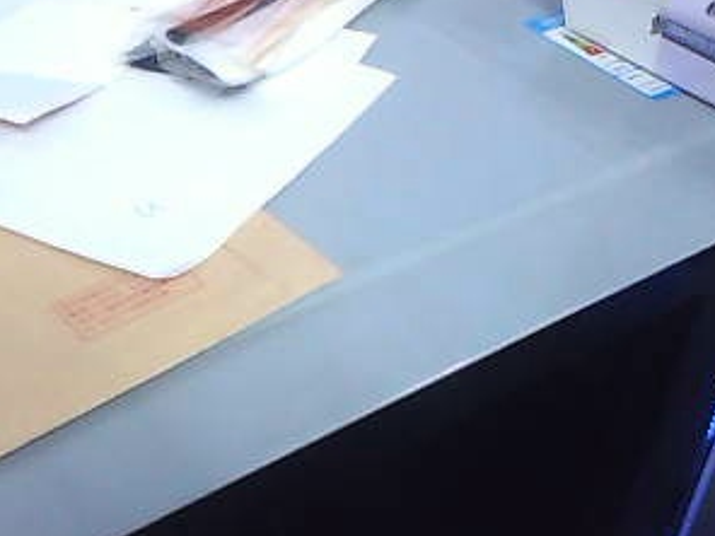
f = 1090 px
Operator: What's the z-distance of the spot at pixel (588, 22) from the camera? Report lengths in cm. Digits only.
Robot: 38.7
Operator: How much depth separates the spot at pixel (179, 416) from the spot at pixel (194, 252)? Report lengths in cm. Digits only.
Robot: 4.0
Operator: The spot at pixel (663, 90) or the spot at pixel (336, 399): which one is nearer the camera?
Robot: spot at pixel (336, 399)
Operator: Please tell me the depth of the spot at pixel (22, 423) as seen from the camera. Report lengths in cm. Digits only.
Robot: 23.4
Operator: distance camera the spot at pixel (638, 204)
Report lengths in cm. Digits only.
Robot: 32.2
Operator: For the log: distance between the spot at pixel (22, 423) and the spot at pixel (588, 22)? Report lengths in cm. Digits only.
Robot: 24.8
